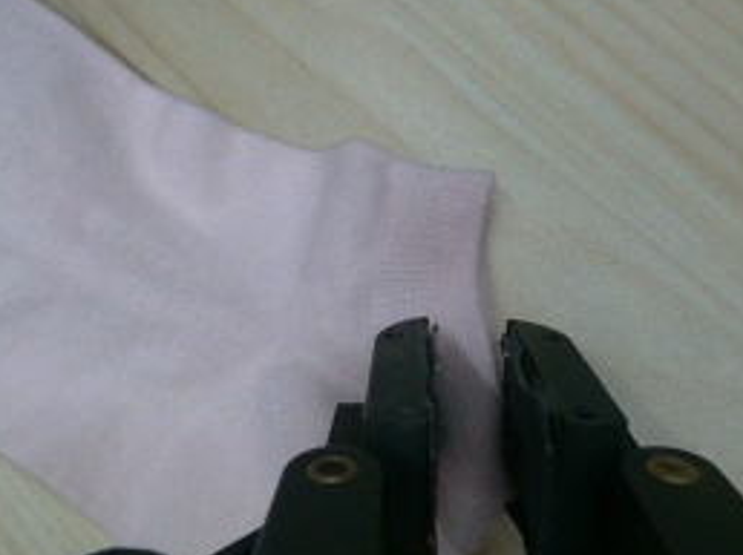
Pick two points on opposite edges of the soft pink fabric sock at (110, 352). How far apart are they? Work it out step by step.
Actual size: about 7.8 cm
Endpoints: (58, 488), (204, 113)
Size in the image = sqrt((204 - 58)^2 + (488 - 113)^2) = 402 px
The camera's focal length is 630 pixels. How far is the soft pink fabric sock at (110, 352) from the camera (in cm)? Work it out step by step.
Distance from the camera = focal length * actual size / size in the image = 630 * 7.8 / 402 = 12.2 cm
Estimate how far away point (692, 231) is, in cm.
12.2
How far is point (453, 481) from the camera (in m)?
0.090
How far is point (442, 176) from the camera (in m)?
0.123
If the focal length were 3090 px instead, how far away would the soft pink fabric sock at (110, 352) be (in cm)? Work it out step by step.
Distance from the camera = focal length * actual size / size in the image = 3090 * 7.8 / 402 = 60.0 cm
